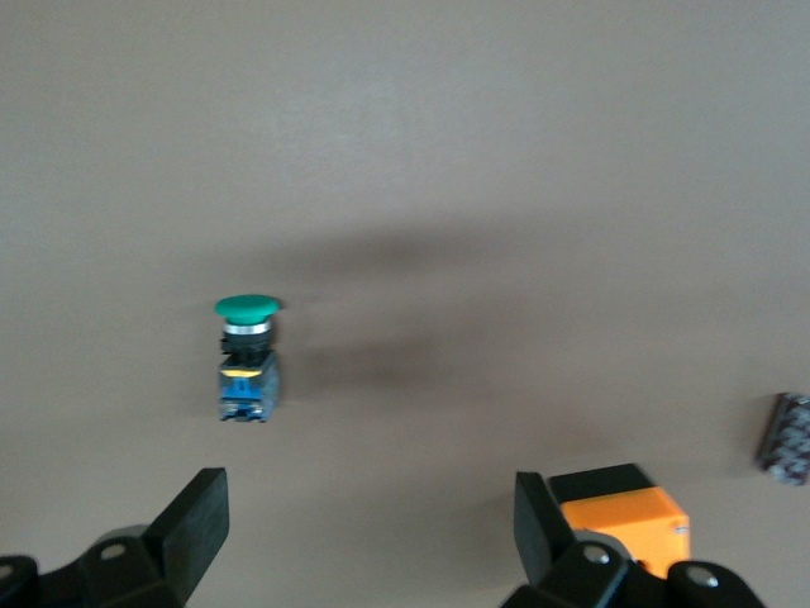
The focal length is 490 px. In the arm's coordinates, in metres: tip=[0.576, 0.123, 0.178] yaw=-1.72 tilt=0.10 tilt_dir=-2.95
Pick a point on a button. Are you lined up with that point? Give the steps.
Button: at (248, 310)
Spot straight below the gripper: (381, 337)
Gap right in the image ≈ -0.081 m
Gap up in the image ≈ 0.027 m
Image right, in the arm's axes = (cos(yaw), sin(yaw)) = (cos(-1.72), sin(-1.72)) = (-0.149, -0.989)
Image up, in the arm's axes = (-sin(yaw), cos(yaw)) = (0.989, -0.149)
Move = gap right · image right + gap up · image up = -0.081 · (-0.149, -0.989) + 0.027 · (0.989, -0.149) = (0.039, 0.076) m
New position = tip + move = (0.576, 0.123) + (0.039, 0.076) = (0.615, 0.199) m
Distance to move = √(0.039² + 0.076²) = 0.085 m
Lined up (within 0.02 m)? 0.085 ≥ 0.02, so no
